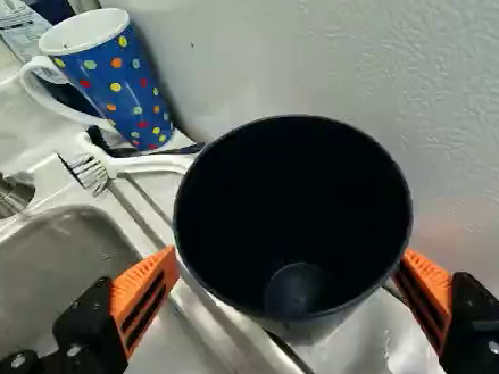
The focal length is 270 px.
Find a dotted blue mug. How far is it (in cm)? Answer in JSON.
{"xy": [117, 82], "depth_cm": 27.8}
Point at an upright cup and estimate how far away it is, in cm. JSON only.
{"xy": [296, 196], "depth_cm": 16.5}
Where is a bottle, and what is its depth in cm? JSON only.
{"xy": [21, 2], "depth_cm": 25.9}
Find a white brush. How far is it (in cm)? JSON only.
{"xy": [140, 166], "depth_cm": 32.0}
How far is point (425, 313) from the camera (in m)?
0.132
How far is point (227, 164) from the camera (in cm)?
13.1
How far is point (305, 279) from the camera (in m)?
0.223
